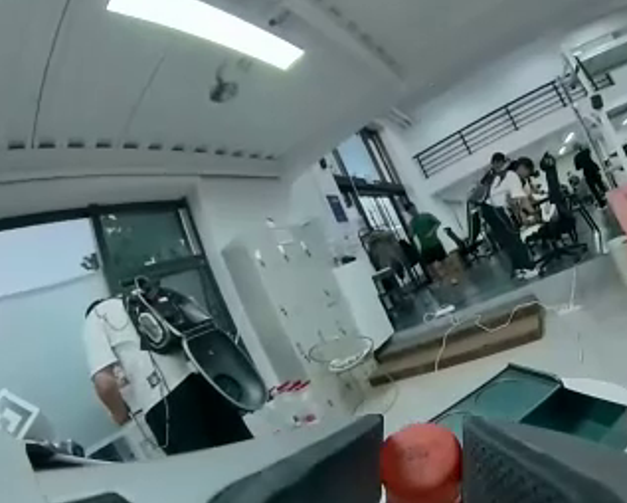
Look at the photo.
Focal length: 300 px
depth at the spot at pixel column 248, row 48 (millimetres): 1739
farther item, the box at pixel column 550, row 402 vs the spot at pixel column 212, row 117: spot at pixel column 212, row 117
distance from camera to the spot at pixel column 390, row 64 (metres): 2.71
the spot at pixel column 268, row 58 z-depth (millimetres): 1868
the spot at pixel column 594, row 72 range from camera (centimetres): 157
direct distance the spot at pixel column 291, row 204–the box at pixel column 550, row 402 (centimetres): 398
